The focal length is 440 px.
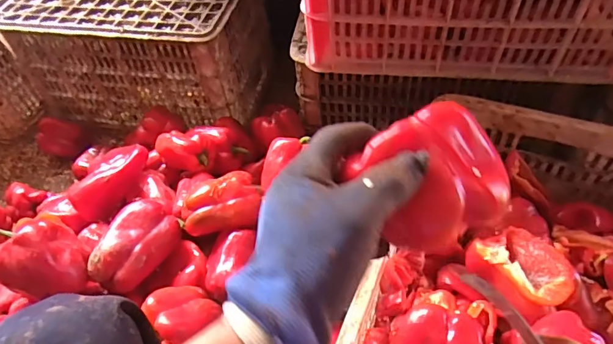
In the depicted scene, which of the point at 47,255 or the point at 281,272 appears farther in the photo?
the point at 47,255

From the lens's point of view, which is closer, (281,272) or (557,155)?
(281,272)

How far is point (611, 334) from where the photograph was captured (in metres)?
0.47

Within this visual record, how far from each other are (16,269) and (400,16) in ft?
1.91

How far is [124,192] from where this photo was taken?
72.8 cm

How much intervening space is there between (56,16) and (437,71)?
29.62 inches

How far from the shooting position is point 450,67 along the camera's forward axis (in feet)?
2.12

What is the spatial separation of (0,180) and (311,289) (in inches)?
41.28

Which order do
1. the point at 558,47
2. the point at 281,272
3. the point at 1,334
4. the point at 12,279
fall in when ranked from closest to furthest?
the point at 281,272 → the point at 1,334 → the point at 12,279 → the point at 558,47

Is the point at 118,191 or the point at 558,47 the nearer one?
the point at 558,47

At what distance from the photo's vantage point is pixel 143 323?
0.32 m

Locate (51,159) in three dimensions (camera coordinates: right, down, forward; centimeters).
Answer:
(-58.7, -2.9, 100.3)

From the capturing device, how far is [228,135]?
2.612ft

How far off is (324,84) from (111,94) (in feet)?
1.60

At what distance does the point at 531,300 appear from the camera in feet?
1.38

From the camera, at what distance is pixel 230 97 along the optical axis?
0.89 meters

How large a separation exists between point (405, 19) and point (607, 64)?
280mm

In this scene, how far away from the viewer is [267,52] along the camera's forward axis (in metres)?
1.06

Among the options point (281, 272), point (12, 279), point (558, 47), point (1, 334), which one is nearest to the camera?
point (281, 272)

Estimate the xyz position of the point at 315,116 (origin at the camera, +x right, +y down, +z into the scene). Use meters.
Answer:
(0.018, -0.104, 0.812)

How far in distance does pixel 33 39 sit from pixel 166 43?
1.014 ft

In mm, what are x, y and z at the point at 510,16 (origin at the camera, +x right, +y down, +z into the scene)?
(265, -202, 565)

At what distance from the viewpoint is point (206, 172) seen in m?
0.75
